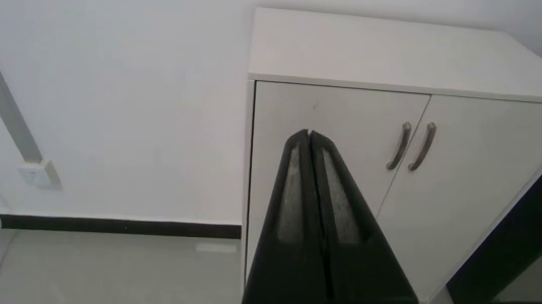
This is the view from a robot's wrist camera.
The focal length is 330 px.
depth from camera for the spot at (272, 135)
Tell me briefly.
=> Somewhere near 16.7 inches.
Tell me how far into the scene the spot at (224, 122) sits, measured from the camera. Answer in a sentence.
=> It's roughly 28.0 inches from the lens.
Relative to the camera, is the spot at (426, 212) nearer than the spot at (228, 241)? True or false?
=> true
